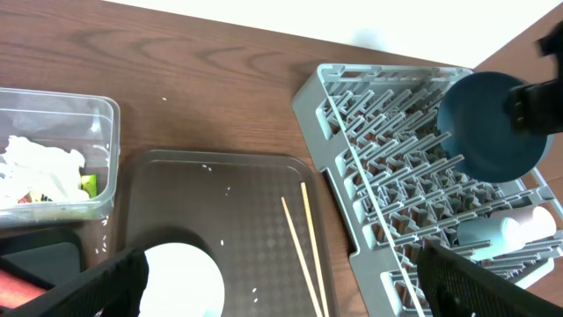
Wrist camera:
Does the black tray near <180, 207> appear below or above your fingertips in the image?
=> The black tray near <180, 207> appears above the fingertips in the image.
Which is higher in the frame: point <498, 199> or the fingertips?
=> In the frame, point <498, 199> appears higher than the fingertips.
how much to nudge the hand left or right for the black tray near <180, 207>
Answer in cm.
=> For the fingers to line up with the black tray near <180, 207>, the hand should shift 14.6 cm left.
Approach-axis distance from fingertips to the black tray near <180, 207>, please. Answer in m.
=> Looking down the gripper's axis, the fingertips are behind the black tray near <180, 207> by 0.263 m.
